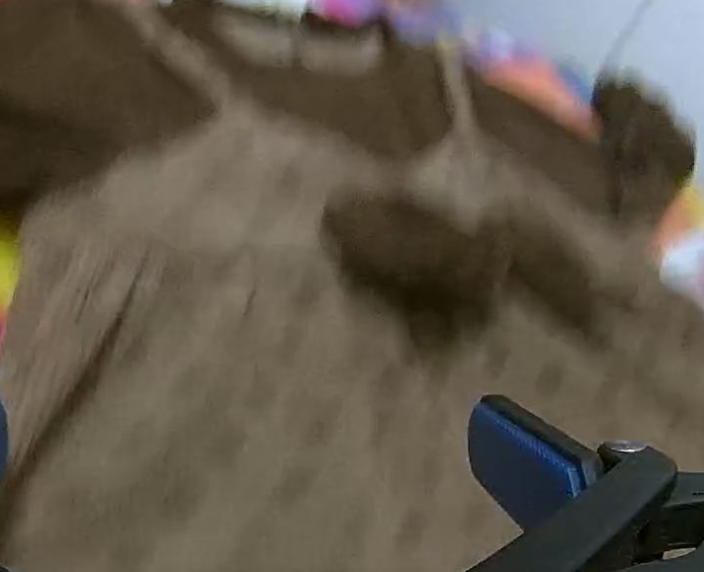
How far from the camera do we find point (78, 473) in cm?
16.8

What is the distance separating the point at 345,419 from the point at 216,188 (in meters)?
0.094

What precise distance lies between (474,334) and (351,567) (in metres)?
0.116

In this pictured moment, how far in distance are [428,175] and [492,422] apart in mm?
216

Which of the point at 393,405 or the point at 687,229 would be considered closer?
the point at 393,405

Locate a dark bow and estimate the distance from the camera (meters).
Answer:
(431, 262), 0.267 meters

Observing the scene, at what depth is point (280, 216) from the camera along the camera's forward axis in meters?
0.260

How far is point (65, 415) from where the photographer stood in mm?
176

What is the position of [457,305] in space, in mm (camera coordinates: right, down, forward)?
(41, 8, 282)

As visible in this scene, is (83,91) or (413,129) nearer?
(83,91)

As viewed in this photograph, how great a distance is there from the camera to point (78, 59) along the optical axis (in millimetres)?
269

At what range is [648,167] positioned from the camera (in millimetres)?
469

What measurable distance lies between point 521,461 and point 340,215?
0.166m

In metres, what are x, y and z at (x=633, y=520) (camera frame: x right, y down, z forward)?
(0.035, 0.029, 0.083)

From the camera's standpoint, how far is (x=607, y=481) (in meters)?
0.091

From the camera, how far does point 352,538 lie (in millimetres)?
193

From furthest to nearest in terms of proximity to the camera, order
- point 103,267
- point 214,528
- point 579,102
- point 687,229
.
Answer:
point 579,102 > point 687,229 > point 103,267 > point 214,528

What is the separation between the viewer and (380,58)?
0.398 m
